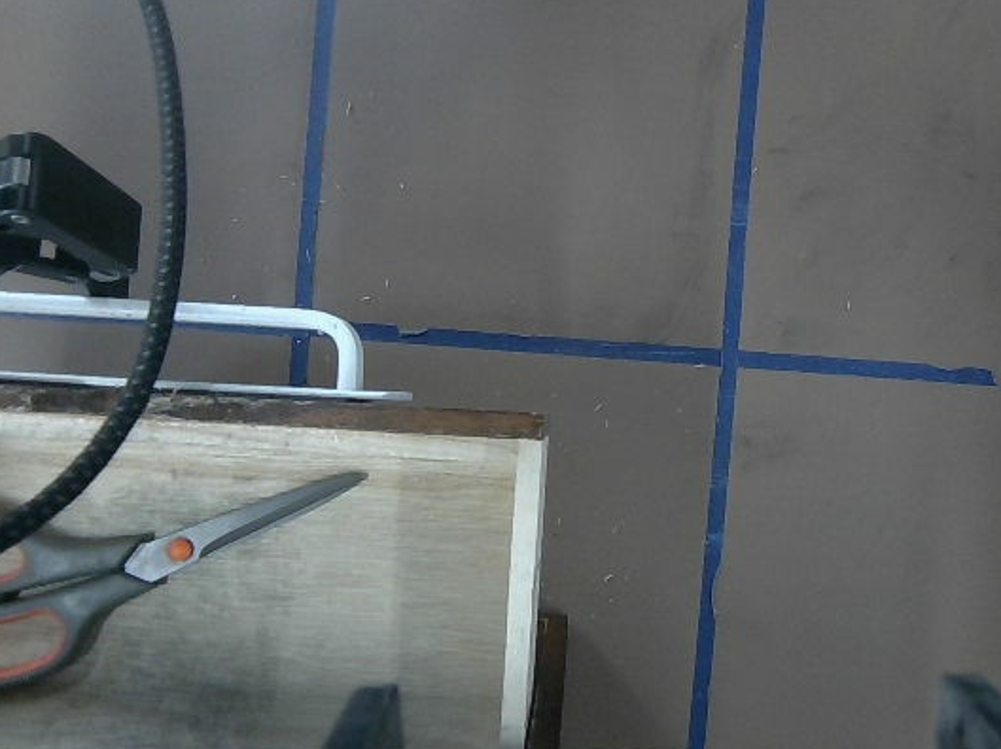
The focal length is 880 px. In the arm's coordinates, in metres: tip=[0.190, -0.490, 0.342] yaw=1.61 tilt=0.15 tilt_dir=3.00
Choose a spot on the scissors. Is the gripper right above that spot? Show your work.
Scissors: pixel (46, 628)
Where the gripper would land: (609, 509)
Gap right in the picture ≈ -0.236 m
Gap up in the picture ≈ -0.031 m
Picture right, in the arm's axes = (cos(yaw), sin(yaw)) = (cos(1.61), sin(1.61)) = (-0.039, 0.999)
Picture up, in the arm's axes = (-sin(yaw), cos(yaw)) = (-0.999, -0.039)
Move = gap right × picture right + gap up × picture up = -0.236 × (-0.039, 0.999) + (-0.031) × (-0.999, -0.039) = (0.040, -0.235) m
Goal = tip + move = (0.190, -0.490) + (0.040, -0.235) = (0.230, -0.725) m
Distance to move = √(0.040² + (-0.235)²) = 0.238 m
Lined up (within 0.02 m)? 0.238 ≥ 0.02, so no
